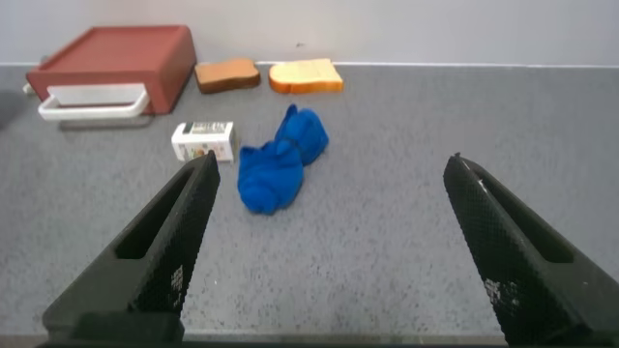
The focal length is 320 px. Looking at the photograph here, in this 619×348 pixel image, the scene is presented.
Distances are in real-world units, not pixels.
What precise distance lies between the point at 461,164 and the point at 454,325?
0.757 feet

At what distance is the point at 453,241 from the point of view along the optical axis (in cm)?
34.2

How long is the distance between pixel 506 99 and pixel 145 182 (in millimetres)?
614

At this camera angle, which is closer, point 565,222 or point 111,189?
point 565,222

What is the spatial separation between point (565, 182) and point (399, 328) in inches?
12.36

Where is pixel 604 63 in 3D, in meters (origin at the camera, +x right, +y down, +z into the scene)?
(0.630, -0.242, 0.661)

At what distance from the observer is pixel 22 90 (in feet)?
1.95

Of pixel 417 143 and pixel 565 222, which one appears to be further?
pixel 417 143

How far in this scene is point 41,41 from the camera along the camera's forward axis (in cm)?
65.4

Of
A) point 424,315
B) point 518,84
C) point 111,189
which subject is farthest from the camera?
point 518,84

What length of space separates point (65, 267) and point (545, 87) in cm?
80.8

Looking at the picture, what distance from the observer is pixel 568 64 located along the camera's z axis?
0.67m

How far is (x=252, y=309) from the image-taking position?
11.34 inches

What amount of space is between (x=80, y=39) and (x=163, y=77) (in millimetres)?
226

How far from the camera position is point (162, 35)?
0.60 metres

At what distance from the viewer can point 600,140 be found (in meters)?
0.47

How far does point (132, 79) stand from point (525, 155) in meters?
0.60

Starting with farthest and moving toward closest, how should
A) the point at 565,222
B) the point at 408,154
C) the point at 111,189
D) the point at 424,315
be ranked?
1. the point at 408,154
2. the point at 111,189
3. the point at 565,222
4. the point at 424,315

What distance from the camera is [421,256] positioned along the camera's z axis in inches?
12.91

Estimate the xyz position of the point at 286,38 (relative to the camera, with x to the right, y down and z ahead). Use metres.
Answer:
(-0.042, -0.287, 0.646)

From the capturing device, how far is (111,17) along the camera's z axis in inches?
24.52

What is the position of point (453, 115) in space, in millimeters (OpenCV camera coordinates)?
(246, -104, 526)

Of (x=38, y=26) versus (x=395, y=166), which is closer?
(x=395, y=166)
